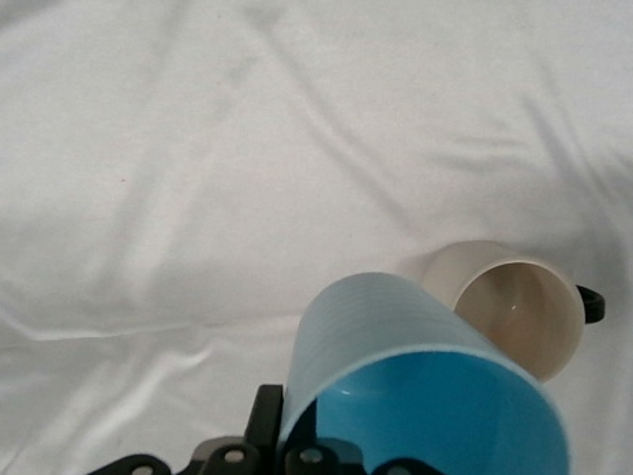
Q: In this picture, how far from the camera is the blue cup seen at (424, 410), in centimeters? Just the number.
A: 19.7
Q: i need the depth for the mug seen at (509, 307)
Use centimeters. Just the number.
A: 42.7
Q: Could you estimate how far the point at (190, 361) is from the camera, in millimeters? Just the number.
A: 427
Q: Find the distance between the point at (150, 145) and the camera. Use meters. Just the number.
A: 0.398
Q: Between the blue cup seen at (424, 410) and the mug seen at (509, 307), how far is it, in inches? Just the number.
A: 10.1
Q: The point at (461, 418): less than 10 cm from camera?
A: no
